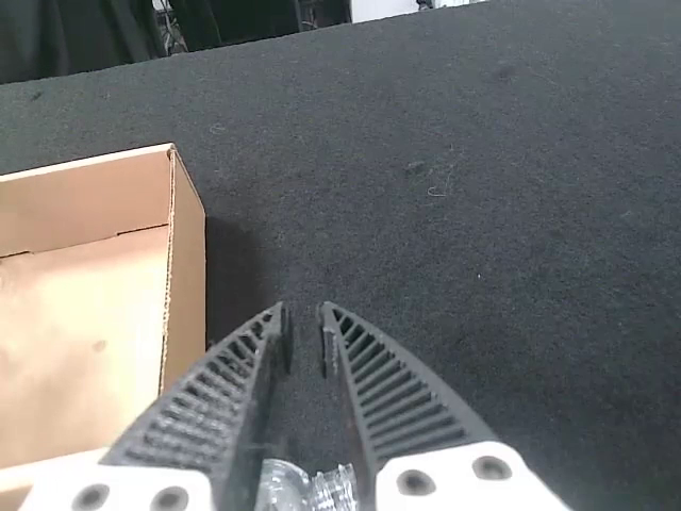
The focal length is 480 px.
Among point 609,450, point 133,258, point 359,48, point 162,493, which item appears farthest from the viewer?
point 359,48

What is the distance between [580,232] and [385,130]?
0.122 metres

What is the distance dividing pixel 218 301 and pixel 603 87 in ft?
0.842

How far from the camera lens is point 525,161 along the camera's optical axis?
0.860 feet

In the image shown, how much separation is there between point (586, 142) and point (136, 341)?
0.255 m

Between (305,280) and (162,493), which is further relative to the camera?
(305,280)

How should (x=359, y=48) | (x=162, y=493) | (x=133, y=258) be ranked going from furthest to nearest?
(x=359, y=48) > (x=133, y=258) > (x=162, y=493)

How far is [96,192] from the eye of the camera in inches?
9.21

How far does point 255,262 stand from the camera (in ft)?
0.796

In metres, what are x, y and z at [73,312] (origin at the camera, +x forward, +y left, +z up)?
(0.233, 0.125, -0.030)

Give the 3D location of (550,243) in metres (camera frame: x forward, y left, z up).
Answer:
(0.231, -0.104, 0.003)

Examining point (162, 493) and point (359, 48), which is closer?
point (162, 493)

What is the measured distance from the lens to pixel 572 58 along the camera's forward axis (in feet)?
1.008

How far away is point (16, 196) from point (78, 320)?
0.216ft

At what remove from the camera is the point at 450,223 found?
0.245 meters

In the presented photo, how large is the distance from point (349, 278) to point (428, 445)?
0.487 ft

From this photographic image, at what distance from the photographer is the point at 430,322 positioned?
8.40 inches

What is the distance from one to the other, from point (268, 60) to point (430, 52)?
114mm

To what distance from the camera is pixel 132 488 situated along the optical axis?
0.238 ft

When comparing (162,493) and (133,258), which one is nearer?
(162,493)

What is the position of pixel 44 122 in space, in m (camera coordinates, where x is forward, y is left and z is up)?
(0.336, 0.201, 0.088)

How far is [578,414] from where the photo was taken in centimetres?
18.4

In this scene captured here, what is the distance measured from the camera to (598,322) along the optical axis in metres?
0.205
